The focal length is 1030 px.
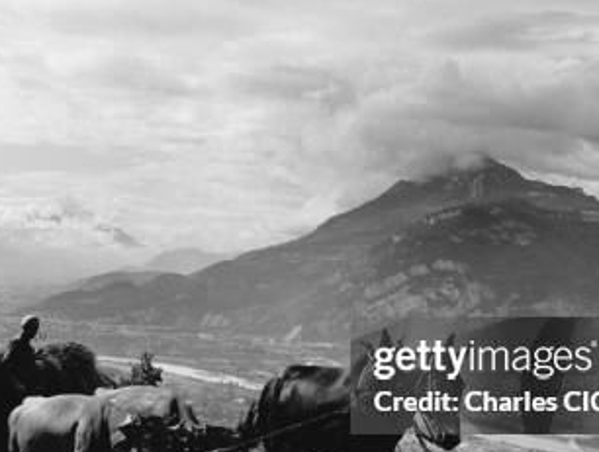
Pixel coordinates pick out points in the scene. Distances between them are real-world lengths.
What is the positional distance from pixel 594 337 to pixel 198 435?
6.86m

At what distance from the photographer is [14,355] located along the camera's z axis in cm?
1943

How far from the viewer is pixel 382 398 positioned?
1555 cm

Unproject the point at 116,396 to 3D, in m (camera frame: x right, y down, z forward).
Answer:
(-3.17, 2.95, 17.63)

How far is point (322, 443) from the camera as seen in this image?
53.2 ft

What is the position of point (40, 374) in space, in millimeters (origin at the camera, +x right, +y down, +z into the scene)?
(-5135, 2947, 20089)

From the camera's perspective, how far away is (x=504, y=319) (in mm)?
21169

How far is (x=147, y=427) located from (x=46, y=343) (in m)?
5.52

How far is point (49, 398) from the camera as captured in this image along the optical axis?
60.3ft

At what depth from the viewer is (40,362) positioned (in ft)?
66.6

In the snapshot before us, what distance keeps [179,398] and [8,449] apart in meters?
3.45

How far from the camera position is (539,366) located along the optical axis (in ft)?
56.2

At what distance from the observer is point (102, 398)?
1757cm

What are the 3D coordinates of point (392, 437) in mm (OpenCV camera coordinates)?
(1410, 3226, 15774)

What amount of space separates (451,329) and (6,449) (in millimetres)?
8691

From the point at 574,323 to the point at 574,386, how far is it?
1096 mm

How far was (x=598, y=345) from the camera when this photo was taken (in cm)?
1759

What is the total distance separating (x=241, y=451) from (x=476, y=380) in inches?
176
